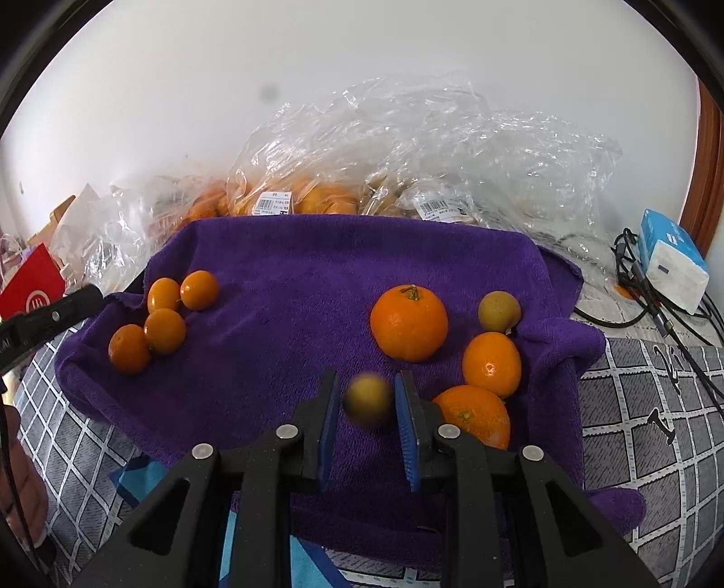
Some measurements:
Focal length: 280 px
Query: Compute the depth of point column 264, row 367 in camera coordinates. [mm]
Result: Close to 157 mm.
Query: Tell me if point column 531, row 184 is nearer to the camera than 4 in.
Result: Nope.
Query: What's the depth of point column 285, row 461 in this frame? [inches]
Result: About 2.6 in.
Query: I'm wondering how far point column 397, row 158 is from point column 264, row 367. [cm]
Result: My estimate is 24.2 cm.
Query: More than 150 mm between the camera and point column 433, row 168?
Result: Yep.
